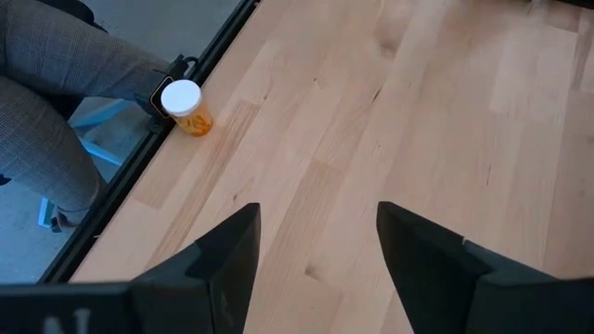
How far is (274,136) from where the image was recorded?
1.306 feet

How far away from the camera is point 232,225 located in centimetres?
8.3

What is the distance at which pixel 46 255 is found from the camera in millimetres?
1111

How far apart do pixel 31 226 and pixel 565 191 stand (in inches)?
62.80

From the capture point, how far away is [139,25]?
1545mm

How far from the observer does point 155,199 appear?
14.63 inches

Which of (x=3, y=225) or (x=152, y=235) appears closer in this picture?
(x=152, y=235)

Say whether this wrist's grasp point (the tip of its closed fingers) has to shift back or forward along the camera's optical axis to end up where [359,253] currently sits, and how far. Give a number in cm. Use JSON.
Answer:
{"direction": "forward", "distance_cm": 22.7}

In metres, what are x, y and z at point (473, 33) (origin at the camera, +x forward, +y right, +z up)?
(0.455, 0.274, 0.199)

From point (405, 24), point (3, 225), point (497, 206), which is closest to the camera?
point (497, 206)

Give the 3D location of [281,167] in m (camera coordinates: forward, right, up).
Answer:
(0.380, -0.017, -0.005)

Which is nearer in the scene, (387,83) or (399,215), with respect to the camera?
(399,215)

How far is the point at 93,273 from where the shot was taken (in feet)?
1.12

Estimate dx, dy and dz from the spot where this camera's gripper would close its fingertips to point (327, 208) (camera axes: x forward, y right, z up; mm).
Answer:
(249, 27, -35)

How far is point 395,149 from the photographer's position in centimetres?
38.5

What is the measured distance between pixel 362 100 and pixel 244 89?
0.17m

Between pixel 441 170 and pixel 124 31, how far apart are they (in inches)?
67.81

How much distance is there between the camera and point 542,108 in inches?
15.77

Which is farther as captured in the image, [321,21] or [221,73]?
[321,21]

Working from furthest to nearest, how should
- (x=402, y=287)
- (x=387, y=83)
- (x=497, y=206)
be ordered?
(x=387, y=83), (x=497, y=206), (x=402, y=287)

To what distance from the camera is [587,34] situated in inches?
17.49

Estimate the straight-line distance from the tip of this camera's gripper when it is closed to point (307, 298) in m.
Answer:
0.25

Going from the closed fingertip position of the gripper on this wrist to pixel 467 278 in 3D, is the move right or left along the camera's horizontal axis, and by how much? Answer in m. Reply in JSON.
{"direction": "right", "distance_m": 0.026}

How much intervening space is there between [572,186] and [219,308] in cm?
45.8

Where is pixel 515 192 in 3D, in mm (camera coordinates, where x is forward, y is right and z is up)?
(357, 266, -36)

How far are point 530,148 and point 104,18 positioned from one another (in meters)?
1.93

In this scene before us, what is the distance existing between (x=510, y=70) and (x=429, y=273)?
47.3 cm
